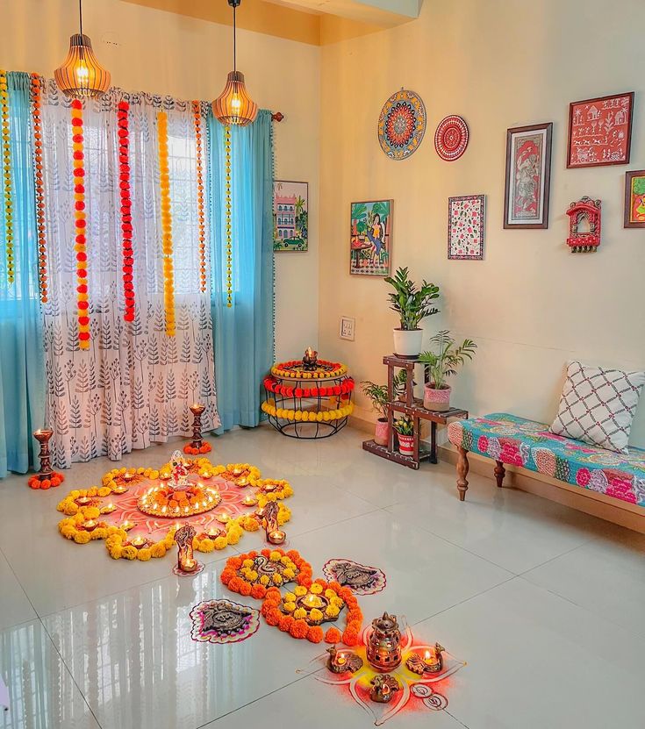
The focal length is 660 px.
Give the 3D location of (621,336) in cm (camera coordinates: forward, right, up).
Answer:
(361, 163, 15)

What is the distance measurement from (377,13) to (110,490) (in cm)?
361

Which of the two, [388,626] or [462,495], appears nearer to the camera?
[388,626]

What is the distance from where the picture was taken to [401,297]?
4.50 meters

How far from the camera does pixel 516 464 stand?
3674 mm

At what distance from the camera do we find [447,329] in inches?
181

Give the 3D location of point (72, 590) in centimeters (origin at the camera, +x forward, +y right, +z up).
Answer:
(295, -111, -101)

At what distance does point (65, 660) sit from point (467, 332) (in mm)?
3080

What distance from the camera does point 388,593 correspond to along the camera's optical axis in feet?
9.68

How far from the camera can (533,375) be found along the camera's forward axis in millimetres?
4078

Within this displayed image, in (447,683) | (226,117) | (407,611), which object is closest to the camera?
(447,683)

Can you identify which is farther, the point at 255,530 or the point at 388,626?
the point at 255,530

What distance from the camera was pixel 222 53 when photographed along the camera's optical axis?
195 inches

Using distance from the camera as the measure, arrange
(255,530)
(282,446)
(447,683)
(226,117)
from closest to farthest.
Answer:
(447,683) → (255,530) → (226,117) → (282,446)

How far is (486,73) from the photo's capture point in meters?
4.18

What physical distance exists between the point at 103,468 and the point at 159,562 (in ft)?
4.92

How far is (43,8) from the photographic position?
4.16 meters

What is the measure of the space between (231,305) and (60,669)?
10.4 feet

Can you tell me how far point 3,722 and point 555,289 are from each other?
338 centimetres

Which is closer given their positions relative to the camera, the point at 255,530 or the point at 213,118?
the point at 255,530

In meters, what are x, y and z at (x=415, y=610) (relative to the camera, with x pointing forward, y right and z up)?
(2.82, 0.40, -1.05)

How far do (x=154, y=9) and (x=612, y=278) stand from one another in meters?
3.53

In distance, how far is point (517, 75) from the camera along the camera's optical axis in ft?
13.1
